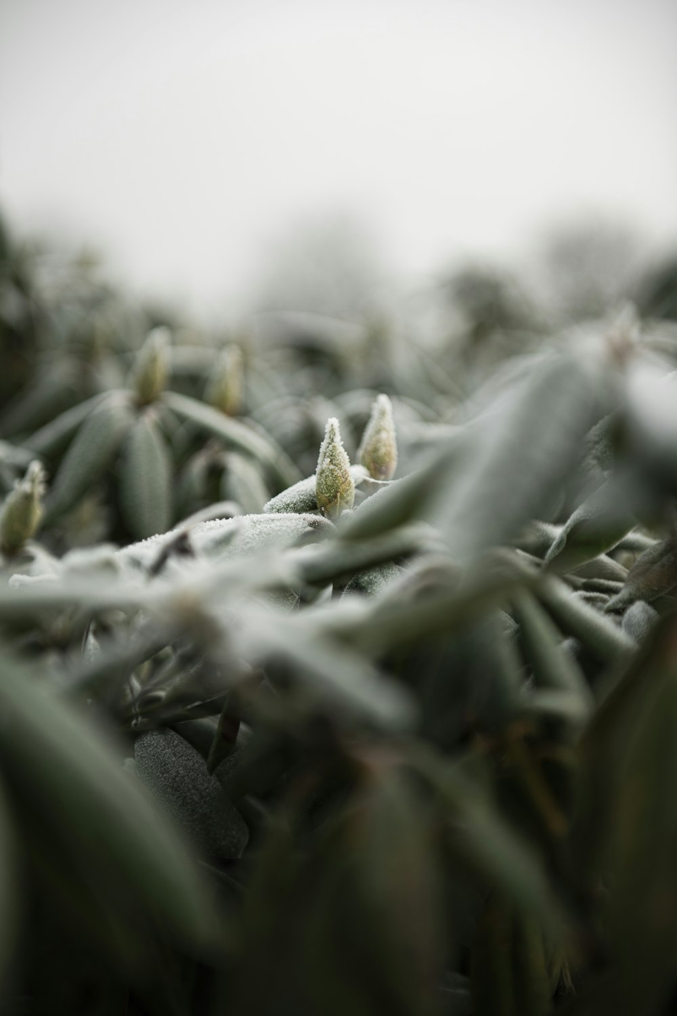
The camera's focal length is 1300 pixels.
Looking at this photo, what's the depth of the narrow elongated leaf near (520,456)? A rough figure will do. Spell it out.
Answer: Two hundred sixty-six millimetres.
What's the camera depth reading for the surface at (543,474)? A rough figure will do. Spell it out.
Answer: Two hundred sixty-five millimetres.
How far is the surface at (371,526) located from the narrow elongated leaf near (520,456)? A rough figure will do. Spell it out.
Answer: Thirty-four millimetres.
